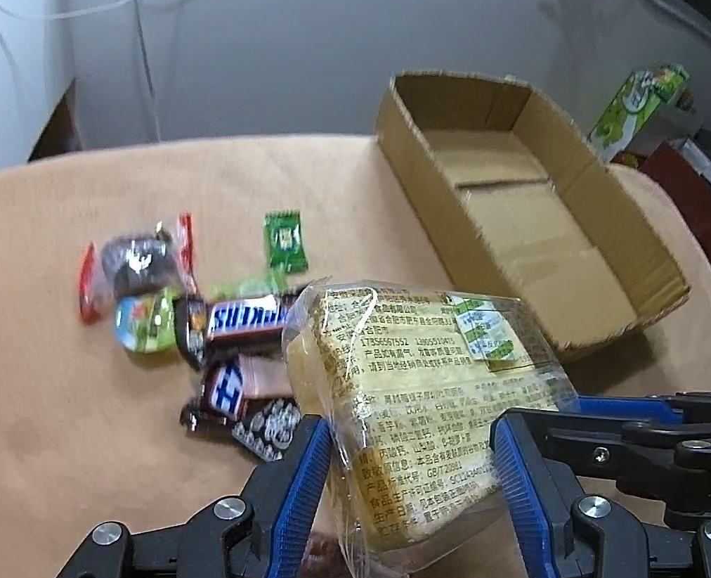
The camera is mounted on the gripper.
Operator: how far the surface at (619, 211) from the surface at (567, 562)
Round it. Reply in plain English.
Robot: The surface at (619, 211) and the surface at (567, 562) are 34 centimeters apart.
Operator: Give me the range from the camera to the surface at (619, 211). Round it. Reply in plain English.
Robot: From the lens, the surface at (619, 211) is about 31 centimeters away.
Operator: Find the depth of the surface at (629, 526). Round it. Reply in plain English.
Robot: The surface at (629, 526) appears at a camera distance of 6 centimeters.
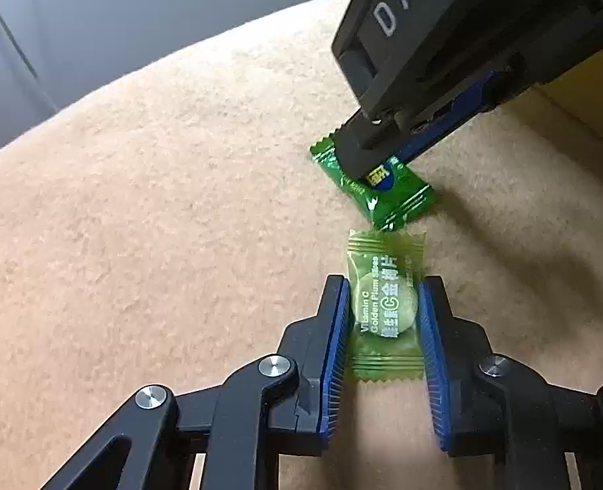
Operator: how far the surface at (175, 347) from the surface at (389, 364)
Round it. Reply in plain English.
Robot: The surface at (175, 347) and the surface at (389, 364) are 7 centimeters apart.
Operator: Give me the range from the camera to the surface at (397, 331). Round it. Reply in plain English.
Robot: From the lens, the surface at (397, 331) is about 12 centimeters away.
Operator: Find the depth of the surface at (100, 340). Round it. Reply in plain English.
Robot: The surface at (100, 340) appears at a camera distance of 13 centimeters.
